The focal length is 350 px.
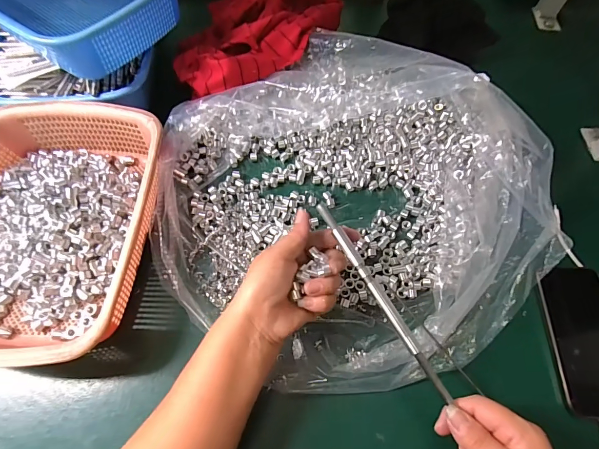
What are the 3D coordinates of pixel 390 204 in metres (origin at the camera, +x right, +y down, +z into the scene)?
(0.121, -0.026, 0.462)

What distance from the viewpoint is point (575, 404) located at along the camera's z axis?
34.7 cm

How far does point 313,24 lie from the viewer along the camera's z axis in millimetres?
499

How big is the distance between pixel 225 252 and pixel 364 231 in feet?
0.565

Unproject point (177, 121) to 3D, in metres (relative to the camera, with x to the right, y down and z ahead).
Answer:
(-0.167, -0.141, 0.486)

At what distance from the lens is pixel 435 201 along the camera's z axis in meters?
0.446

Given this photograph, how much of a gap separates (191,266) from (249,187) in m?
0.125

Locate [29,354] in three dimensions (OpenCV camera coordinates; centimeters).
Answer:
(-23.1, 11.1, 30.8)

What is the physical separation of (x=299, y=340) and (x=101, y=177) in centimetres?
31.4

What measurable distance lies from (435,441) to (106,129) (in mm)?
521

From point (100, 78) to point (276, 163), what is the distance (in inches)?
9.48

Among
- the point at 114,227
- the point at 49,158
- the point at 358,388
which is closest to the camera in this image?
the point at 358,388

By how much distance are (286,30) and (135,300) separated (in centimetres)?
40.3

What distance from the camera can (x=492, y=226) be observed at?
421 millimetres

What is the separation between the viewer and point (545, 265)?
38.4 centimetres

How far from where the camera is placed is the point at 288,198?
0.458 m

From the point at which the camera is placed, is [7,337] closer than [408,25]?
Yes

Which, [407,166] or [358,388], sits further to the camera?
[407,166]

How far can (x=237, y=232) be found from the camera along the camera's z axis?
0.432 m

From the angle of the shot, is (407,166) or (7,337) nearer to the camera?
(7,337)

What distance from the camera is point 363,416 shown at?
35.4cm

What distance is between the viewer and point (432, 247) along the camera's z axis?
41.7 cm

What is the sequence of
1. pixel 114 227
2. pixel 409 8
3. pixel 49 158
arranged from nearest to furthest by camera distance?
pixel 114 227 → pixel 49 158 → pixel 409 8
